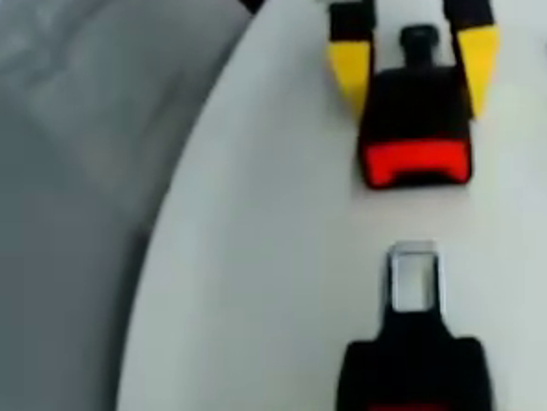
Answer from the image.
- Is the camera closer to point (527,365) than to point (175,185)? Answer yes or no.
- yes
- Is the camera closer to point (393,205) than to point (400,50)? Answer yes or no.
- yes
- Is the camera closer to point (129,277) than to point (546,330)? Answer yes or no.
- no
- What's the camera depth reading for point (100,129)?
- 25.2 cm
